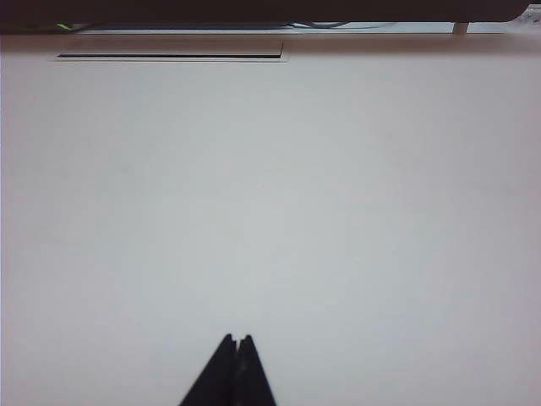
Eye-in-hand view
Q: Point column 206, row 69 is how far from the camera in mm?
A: ~576mm
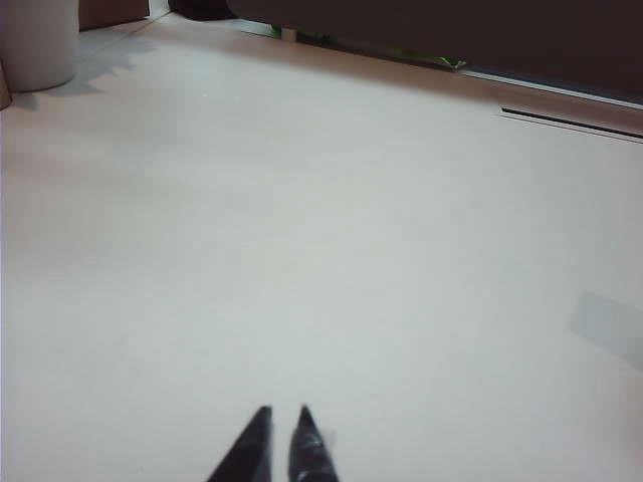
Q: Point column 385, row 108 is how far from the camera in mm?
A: ~557mm
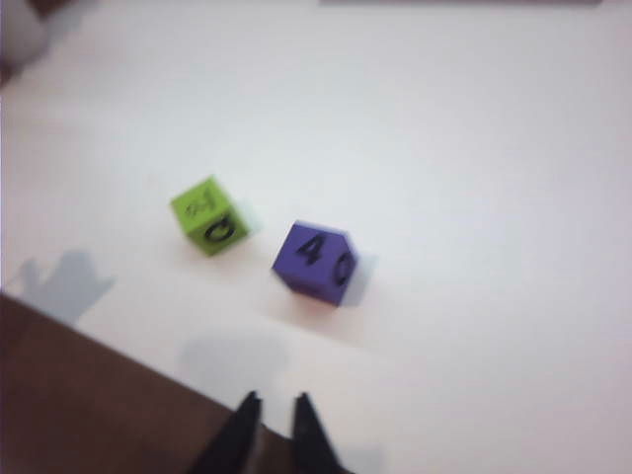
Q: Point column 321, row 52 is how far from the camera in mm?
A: ~593mm
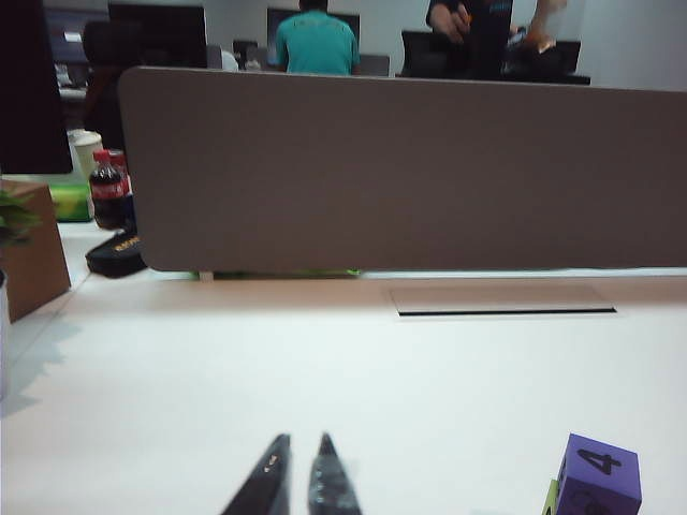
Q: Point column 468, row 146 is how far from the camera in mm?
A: ~799mm
